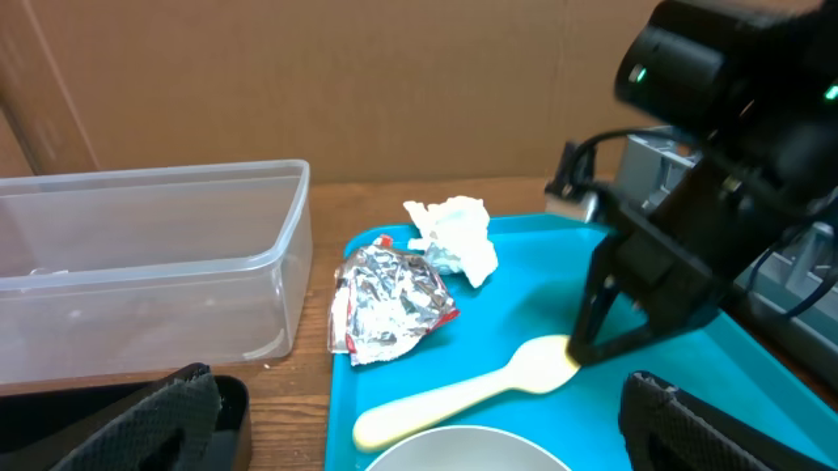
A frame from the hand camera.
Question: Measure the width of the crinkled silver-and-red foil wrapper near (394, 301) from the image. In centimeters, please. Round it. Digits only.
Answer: 9

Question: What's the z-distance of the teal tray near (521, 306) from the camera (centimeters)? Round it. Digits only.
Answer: 37

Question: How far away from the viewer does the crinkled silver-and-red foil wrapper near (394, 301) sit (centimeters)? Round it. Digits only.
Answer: 32

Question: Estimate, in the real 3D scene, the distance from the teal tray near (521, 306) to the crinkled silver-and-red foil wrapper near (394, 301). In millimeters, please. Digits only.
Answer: 117

